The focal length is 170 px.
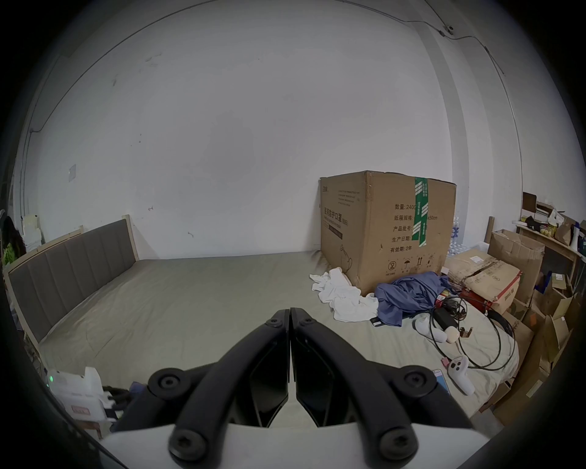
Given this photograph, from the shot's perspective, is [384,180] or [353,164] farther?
[353,164]

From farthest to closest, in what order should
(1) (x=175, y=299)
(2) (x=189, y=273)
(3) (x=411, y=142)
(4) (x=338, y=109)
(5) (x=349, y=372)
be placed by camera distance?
(3) (x=411, y=142) → (4) (x=338, y=109) → (2) (x=189, y=273) → (1) (x=175, y=299) → (5) (x=349, y=372)

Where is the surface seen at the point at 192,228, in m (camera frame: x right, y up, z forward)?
(-0.703, 0.045, 1.086)

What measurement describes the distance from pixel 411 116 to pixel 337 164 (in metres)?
0.877

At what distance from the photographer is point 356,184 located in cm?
59.3

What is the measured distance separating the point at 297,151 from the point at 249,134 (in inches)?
12.95

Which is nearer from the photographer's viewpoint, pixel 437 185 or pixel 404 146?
pixel 437 185

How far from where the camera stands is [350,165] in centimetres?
109.1

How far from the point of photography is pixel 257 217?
1121 millimetres

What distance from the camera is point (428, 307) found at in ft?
1.559

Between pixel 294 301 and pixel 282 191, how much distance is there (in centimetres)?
70.4

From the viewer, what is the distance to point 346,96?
94.7cm

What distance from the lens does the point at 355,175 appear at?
1.962 feet

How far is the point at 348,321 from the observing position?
519 mm

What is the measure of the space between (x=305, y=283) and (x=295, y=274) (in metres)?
0.101

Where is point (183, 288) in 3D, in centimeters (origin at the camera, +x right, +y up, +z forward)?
(-53.9, -26.1, 72.0)

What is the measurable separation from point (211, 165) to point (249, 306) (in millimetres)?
891

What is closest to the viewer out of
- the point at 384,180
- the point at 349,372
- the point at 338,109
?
the point at 349,372

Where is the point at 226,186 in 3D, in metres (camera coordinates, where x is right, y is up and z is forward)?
(-0.429, 0.314, 1.044)

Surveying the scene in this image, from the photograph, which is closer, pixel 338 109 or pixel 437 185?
pixel 437 185

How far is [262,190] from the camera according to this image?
107.8cm

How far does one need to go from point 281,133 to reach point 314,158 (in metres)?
0.268

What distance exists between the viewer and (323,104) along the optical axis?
37.63 inches
